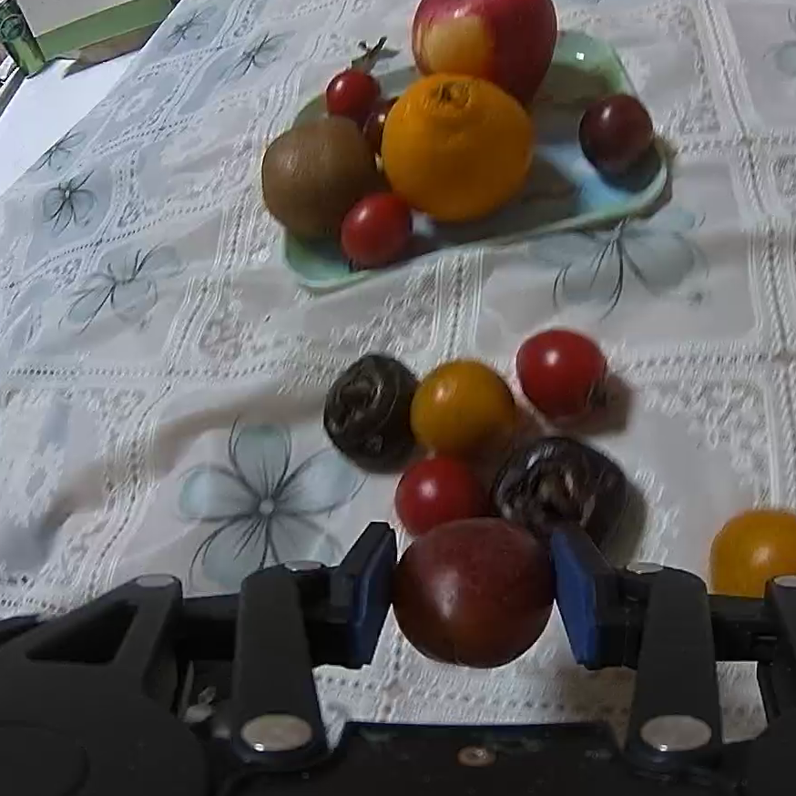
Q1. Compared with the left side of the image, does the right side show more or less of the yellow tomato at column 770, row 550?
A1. more

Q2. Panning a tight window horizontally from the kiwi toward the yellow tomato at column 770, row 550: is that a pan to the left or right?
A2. right

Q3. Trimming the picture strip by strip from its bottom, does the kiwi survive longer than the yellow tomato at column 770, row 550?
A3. yes

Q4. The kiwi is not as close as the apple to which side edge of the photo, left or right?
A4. right

